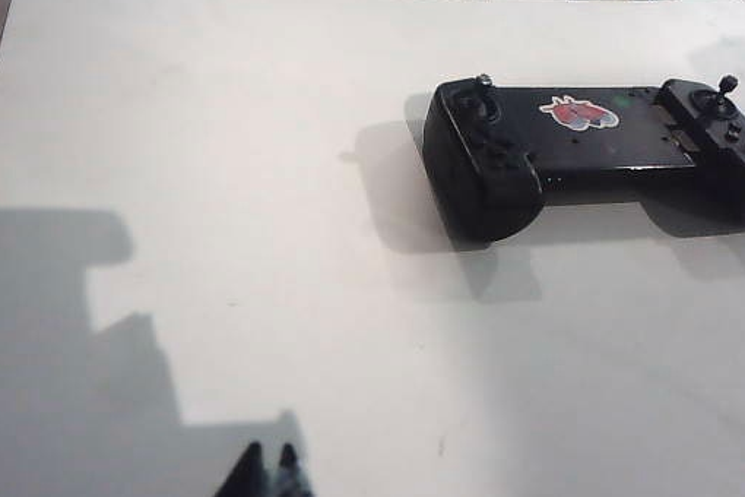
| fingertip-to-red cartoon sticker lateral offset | 16.0 cm right. |
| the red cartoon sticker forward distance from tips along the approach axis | 32.9 cm. |
